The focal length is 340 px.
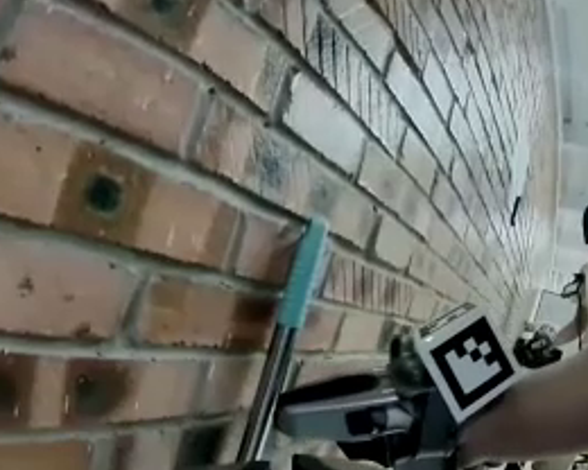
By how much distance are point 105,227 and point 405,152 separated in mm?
357

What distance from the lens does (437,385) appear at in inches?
8.50

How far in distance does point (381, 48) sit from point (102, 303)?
355mm

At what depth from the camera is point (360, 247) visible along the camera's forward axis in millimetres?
379

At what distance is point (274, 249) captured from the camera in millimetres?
281

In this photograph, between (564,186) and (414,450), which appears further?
(564,186)

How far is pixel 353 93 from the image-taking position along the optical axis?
324 mm

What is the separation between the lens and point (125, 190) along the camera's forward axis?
18.5 cm

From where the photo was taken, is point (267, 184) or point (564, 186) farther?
point (564, 186)

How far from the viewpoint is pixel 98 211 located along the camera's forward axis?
17.5 centimetres

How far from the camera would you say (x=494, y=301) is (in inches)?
44.96

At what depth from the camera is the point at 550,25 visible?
4.492ft

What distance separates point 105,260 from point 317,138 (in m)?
0.20

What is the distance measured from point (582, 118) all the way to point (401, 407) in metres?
3.37

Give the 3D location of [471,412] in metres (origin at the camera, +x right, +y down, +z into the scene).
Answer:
(0.129, 0.123, 0.208)

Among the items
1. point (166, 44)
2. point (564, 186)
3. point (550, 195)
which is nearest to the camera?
point (166, 44)

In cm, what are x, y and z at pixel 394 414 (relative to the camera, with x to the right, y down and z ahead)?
(7.8, 13.5, 23.1)

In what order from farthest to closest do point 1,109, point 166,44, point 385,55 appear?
point 385,55
point 166,44
point 1,109

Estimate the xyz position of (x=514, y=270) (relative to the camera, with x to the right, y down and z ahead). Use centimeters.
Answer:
(99.0, 13.2, 138.4)

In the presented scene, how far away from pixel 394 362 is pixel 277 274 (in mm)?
132

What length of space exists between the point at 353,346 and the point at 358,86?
298 millimetres

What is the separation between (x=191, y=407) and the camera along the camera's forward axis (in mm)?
238

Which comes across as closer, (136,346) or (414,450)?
(136,346)
